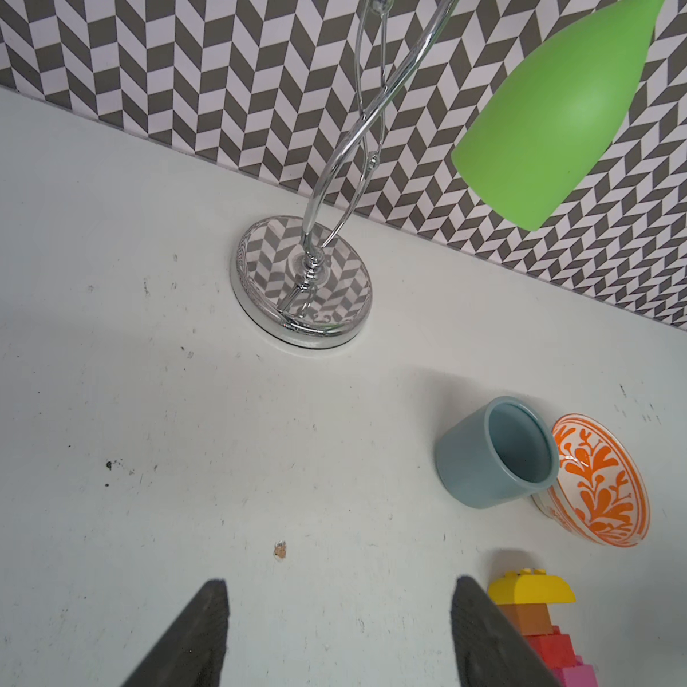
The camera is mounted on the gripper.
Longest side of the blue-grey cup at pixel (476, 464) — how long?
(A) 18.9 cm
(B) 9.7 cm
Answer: B
